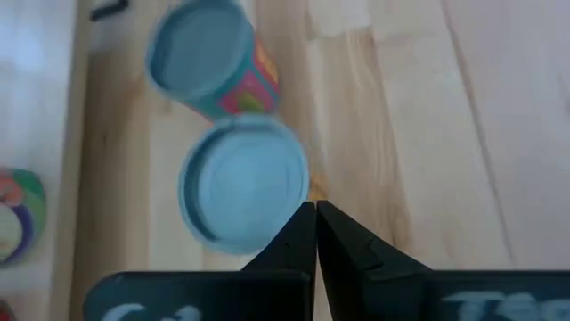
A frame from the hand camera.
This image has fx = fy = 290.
From the lens, pixel [124, 171] is about 224 mm away.
From the lens, pixel [472, 152] is about 159 mm away.
From the lens, pixel [545, 99] is about 154 mm away.
From the lens, pixel [298, 90] is about 197 mm away.
From the lens, pixel [486, 69] is about 165 mm away.
From the lens, pixel [390, 17] is about 189 mm away.
The scene depth at pixel [81, 20] is 214 mm.
